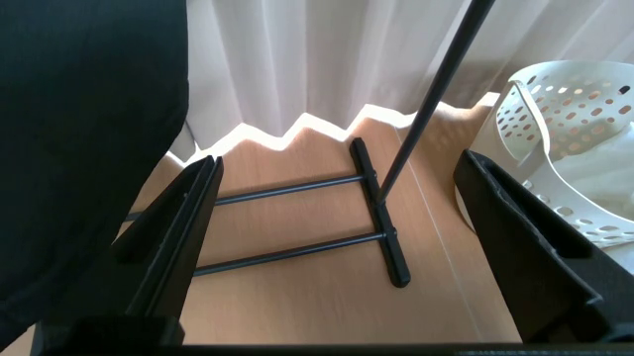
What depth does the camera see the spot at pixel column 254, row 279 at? About 0.746 meters
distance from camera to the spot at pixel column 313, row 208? About 0.839 meters
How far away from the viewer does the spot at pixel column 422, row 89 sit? About 0.840 meters
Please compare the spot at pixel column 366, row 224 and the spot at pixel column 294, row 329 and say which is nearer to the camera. The spot at pixel column 294, row 329
